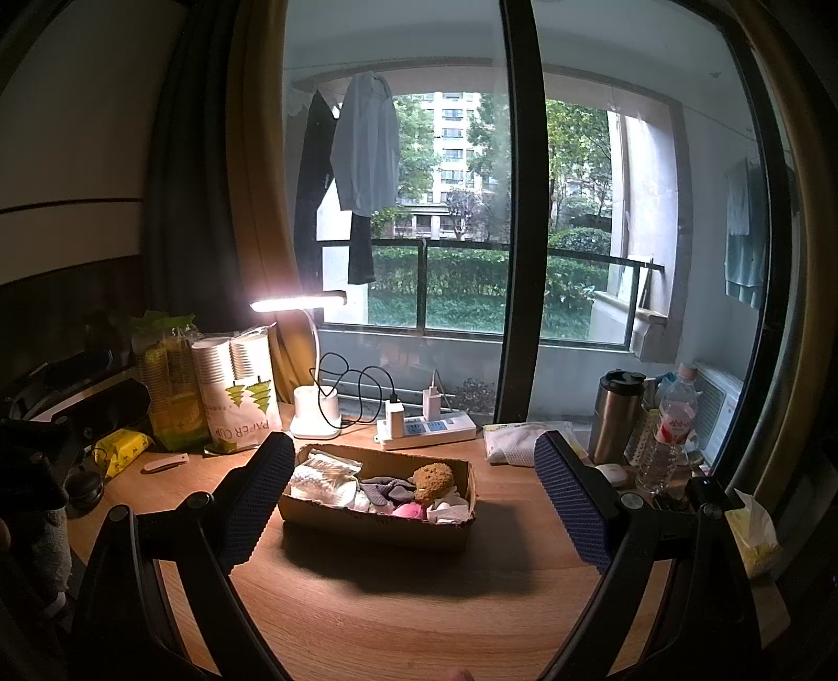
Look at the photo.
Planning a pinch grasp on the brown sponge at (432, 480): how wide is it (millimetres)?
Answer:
54 millimetres
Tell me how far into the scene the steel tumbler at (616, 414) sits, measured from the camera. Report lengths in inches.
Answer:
18.3 inches
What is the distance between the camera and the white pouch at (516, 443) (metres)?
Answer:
0.535 metres
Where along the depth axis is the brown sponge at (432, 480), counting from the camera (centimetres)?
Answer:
39.2 centimetres
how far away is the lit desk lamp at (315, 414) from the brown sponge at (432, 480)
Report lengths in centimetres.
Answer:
31.5 centimetres
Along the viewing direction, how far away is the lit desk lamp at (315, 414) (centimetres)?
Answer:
61.3 centimetres
